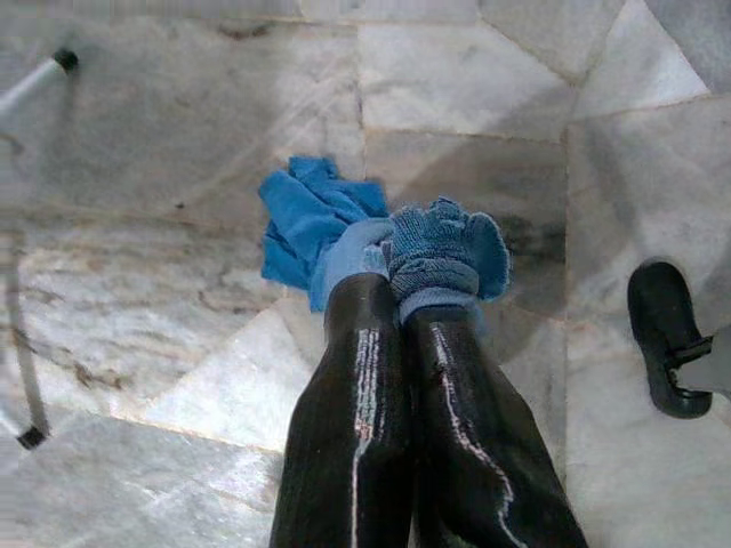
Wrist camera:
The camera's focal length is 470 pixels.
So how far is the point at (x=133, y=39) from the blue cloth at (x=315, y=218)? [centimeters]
41.7 centimeters.
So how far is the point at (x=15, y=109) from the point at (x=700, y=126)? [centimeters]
95.0 centimeters.
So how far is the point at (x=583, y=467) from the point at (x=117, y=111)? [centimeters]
85.0 centimeters.
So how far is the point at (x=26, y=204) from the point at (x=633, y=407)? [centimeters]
94.2 centimeters.
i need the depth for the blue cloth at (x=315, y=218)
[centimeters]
61.7 centimeters.
